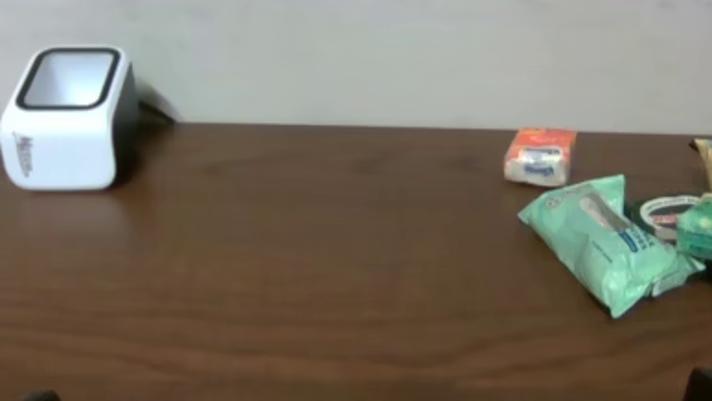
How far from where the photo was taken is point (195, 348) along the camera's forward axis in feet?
1.108

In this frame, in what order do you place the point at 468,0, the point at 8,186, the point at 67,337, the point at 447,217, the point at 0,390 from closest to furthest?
the point at 0,390
the point at 67,337
the point at 447,217
the point at 8,186
the point at 468,0

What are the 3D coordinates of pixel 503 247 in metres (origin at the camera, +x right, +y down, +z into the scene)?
(0.107, 0.034, 0.430)

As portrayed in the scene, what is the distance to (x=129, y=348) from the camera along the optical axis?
1.106 ft

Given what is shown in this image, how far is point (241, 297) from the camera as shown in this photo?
0.377 meters

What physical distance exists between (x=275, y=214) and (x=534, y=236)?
19.8 centimetres

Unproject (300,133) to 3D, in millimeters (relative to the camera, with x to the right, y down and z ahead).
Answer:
(-55, -67, 601)

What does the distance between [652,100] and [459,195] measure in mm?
256

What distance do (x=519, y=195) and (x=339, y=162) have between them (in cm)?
16.2

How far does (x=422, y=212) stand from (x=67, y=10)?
0.388 metres

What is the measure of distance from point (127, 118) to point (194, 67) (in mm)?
97

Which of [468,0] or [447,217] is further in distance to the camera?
[468,0]

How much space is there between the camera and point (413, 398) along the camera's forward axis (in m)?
0.308

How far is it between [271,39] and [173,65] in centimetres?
10.1

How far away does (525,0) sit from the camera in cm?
55.6

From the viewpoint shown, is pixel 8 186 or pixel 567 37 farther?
pixel 567 37

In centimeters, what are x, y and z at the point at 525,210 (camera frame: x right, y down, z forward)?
(12.8, 0.8, 44.9)

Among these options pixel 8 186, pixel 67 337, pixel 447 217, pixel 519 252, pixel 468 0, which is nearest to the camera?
pixel 67 337

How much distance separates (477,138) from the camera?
1.946 feet

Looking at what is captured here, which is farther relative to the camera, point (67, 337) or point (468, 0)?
point (468, 0)

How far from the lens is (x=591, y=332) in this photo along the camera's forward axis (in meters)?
0.353

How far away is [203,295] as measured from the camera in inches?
14.91

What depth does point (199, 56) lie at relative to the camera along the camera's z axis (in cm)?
58.8
